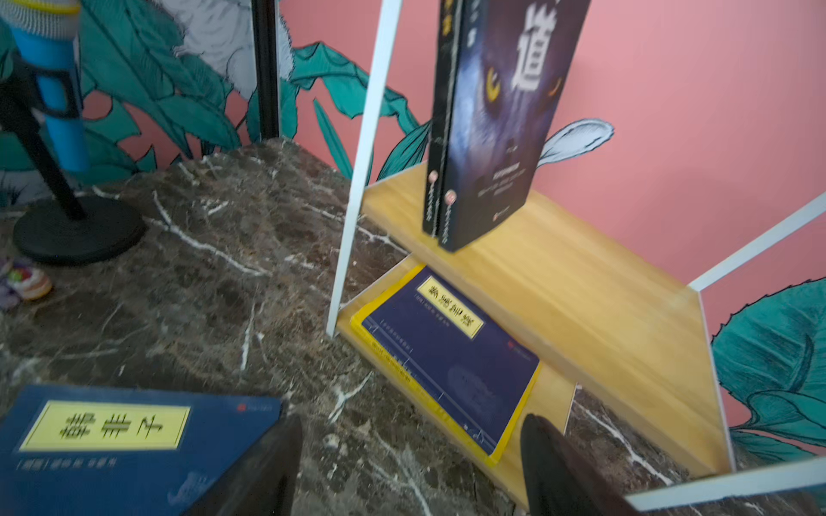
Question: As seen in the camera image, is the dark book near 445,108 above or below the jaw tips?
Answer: above

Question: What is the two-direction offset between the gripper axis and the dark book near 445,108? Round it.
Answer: right 2 centimeters; up 9 centimeters

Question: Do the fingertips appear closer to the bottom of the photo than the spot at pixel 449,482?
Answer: no

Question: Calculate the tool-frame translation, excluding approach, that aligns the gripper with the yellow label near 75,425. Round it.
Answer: left 26 centimeters; down 11 centimeters

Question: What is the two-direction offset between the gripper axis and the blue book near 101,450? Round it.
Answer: left 23 centimeters; down 13 centimeters

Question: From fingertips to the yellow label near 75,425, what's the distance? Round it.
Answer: 30 centimeters

